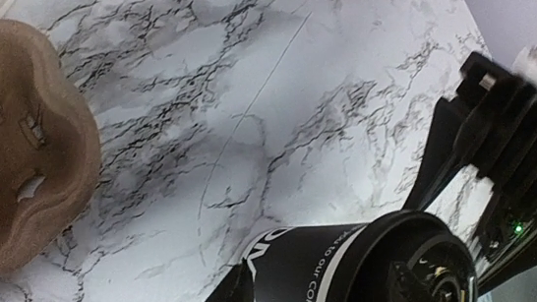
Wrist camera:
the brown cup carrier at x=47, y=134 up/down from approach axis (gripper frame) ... up: 17 millimeters
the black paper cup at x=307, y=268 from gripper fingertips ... 43 millimeters
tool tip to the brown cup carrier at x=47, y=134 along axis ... 55 millimeters
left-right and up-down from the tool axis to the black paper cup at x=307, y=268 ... left: 5 millimeters, down: 31 millimeters
